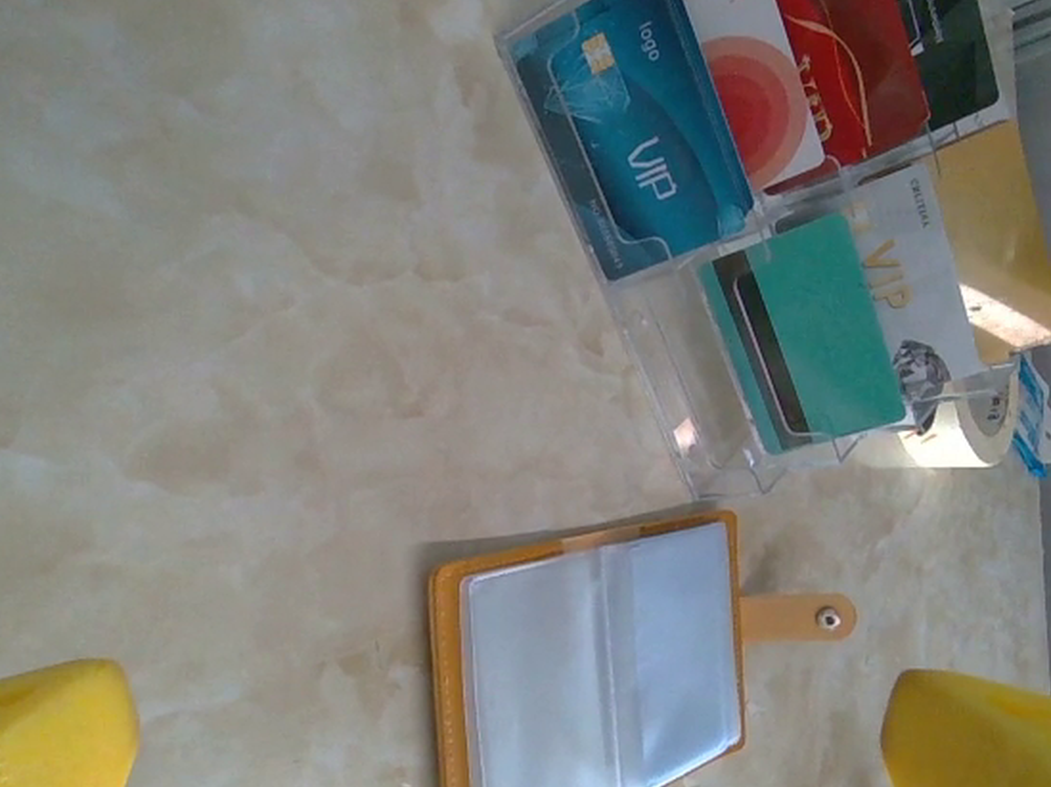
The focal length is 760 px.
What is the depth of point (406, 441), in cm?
23.0
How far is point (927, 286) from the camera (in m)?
0.279
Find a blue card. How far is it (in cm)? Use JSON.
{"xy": [640, 125], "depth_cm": 25.8}
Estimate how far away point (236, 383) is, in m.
0.198
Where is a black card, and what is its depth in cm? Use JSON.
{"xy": [946, 29], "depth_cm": 25.7}
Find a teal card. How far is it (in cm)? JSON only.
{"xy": [822, 316], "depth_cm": 28.1}
